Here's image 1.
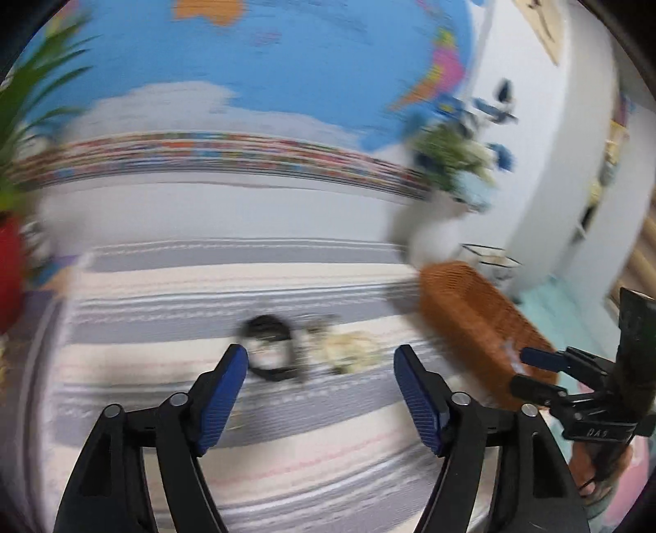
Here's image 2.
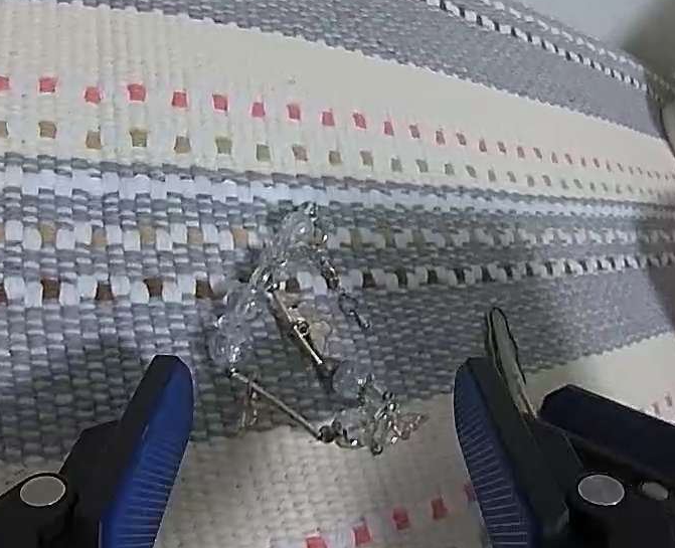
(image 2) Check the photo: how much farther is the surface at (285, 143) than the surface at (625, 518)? 11 cm
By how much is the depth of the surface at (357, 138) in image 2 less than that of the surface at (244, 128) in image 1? 9 cm
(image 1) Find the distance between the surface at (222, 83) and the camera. 24 cm
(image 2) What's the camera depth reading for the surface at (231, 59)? 18 cm
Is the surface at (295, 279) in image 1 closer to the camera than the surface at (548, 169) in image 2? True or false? False
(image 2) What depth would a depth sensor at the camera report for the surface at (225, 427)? 14 cm
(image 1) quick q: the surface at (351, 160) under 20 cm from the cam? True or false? False
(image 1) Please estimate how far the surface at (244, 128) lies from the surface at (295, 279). 23 cm
